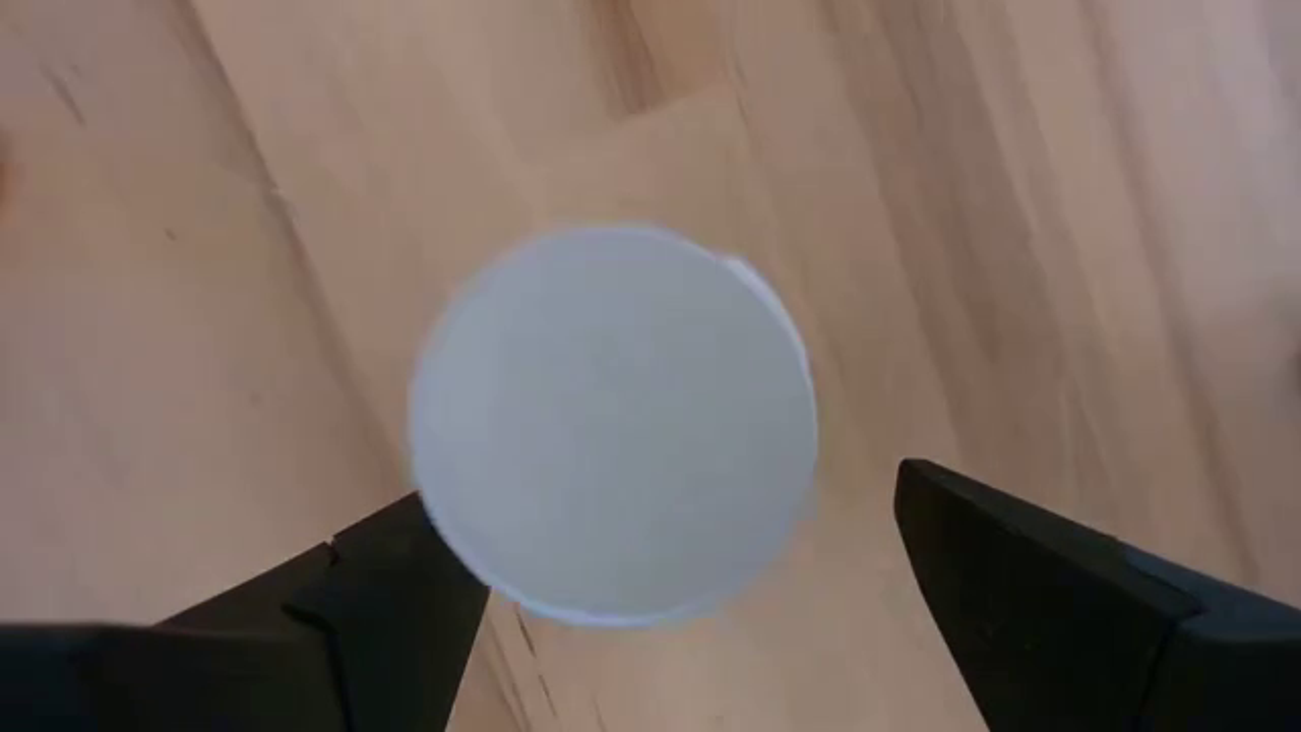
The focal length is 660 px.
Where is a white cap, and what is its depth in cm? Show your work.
Position in the image: (616, 413)
Opposite edges: (411, 427), (816, 427)
Span in pixels = 816 − 411 = 405 px
Actual span ≈ 4.3 cm
Distance from the camera = focal length × actual span ÷ span in pixels = 660 × 4.3 ÷ 405 = 7.0 cm
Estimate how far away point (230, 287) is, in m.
0.135
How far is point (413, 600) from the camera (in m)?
0.073
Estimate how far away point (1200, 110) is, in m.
0.131
